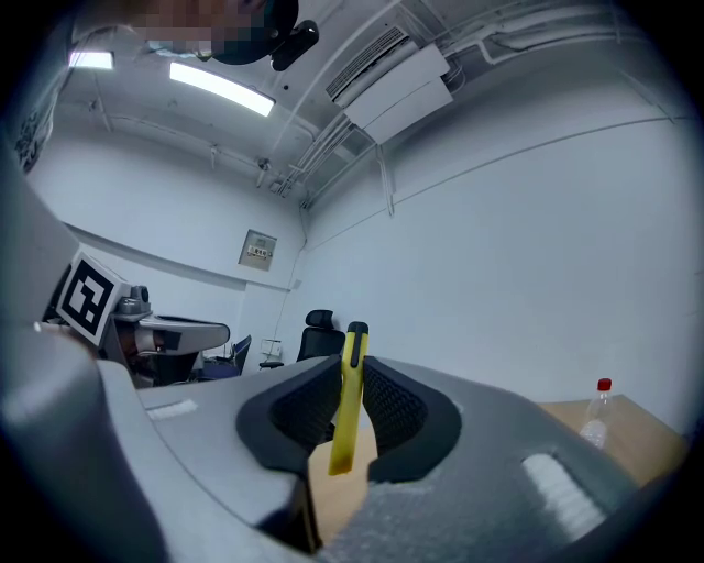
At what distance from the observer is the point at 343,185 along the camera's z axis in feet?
6.812

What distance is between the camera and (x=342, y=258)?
1712mm

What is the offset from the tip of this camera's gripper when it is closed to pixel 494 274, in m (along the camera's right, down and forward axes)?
(0.717, -0.059, 0.580)

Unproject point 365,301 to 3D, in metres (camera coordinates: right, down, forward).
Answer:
(0.101, 0.215, 1.331)

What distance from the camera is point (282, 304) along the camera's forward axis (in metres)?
2.298

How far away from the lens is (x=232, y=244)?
6.295 feet

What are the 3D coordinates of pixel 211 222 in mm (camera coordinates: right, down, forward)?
(-1860, -695, 1733)

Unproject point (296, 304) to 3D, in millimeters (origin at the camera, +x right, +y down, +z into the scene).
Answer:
(-795, 400, 2229)

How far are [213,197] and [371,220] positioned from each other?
215.4 centimetres

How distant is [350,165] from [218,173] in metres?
1.906

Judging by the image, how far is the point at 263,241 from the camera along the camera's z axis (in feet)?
7.239

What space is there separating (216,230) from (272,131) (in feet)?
4.782

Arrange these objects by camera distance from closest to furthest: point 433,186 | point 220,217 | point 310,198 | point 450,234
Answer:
point 450,234 < point 433,186 < point 220,217 < point 310,198

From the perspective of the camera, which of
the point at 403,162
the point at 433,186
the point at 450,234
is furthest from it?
the point at 403,162

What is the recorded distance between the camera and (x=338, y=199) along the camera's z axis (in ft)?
6.878

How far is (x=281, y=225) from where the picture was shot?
94.21 inches

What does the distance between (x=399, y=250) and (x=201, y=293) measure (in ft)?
7.656

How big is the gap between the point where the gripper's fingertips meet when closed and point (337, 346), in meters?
1.400

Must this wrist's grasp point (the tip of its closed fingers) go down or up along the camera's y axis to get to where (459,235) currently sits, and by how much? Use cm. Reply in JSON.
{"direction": "up", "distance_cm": 28.8}

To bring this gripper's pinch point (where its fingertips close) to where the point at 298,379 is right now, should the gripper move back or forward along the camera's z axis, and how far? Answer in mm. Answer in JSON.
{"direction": "back", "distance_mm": 36}

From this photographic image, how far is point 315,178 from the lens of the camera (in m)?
2.268

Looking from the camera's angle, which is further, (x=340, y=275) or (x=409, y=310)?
(x=340, y=275)

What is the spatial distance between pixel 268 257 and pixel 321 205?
1.137 meters

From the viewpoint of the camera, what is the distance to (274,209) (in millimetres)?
2333

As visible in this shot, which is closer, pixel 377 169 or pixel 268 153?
pixel 377 169

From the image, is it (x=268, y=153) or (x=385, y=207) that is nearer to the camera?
(x=385, y=207)

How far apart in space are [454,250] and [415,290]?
13.73 inches
